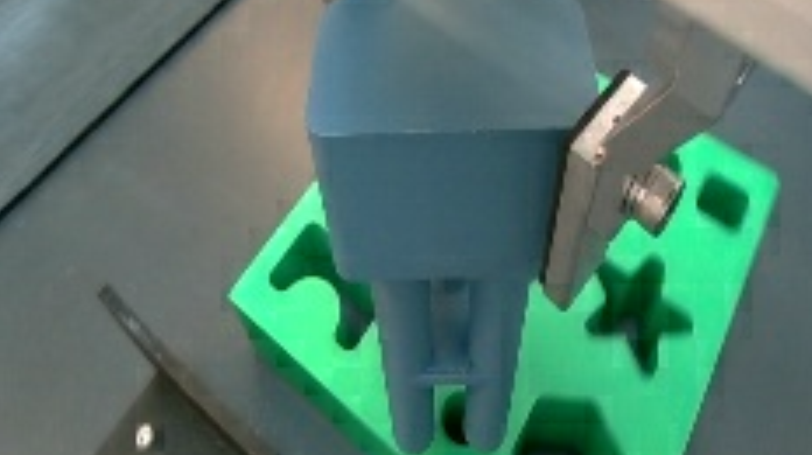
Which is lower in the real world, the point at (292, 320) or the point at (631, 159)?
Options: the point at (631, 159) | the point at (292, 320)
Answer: the point at (292, 320)
